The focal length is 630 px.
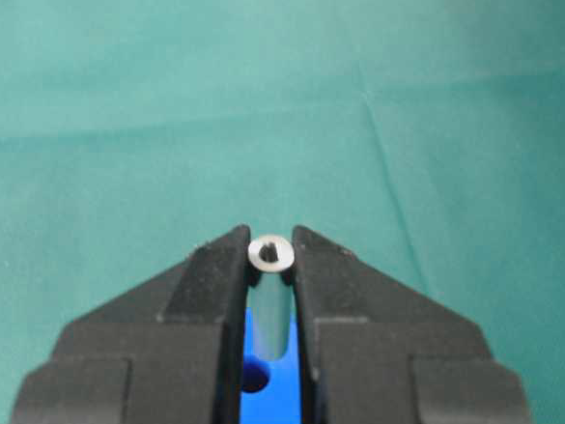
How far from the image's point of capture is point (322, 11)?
390mm

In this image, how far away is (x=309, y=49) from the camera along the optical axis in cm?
37.1

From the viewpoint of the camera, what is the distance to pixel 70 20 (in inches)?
15.10

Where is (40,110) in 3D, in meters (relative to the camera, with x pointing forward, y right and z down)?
(0.342, -0.133, -0.056)

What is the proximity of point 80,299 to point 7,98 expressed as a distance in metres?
0.14

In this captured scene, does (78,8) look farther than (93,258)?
Yes

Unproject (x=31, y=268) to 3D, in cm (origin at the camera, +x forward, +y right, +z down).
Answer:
(28.6, -11.5, 2.6)

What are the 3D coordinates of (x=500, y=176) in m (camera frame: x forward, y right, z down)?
(0.318, 0.110, -0.018)

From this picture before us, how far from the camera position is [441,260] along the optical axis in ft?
0.95

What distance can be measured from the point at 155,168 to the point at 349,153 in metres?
0.10

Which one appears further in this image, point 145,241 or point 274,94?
point 274,94

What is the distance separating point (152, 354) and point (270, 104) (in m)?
0.27

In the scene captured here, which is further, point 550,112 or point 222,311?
point 550,112

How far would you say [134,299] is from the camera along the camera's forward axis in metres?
0.10

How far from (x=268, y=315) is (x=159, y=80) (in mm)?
239

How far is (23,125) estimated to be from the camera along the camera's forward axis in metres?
0.34

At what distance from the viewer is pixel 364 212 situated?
30.6cm

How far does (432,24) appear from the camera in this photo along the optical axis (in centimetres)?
38.4

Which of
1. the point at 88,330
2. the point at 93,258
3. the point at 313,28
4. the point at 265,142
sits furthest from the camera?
the point at 313,28

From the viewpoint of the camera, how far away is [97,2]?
394mm

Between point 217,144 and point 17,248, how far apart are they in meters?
0.11

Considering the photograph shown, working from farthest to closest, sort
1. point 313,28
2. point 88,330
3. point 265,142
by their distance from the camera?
1. point 313,28
2. point 265,142
3. point 88,330

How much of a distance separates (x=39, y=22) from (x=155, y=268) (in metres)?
0.19
